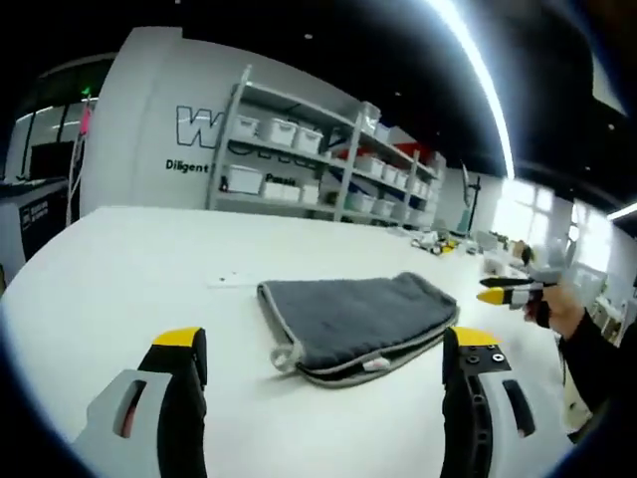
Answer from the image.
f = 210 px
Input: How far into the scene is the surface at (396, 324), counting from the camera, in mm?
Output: roughly 266 mm
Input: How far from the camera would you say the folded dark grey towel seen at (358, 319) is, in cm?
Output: roughly 26.1 cm
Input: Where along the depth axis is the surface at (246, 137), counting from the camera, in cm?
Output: roughly 176.7 cm
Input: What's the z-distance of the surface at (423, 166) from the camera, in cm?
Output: roughly 349.7 cm
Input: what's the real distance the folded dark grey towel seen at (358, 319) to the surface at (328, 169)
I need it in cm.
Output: roughly 305.4 cm
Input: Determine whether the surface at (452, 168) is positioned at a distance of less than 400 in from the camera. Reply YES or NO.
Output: YES
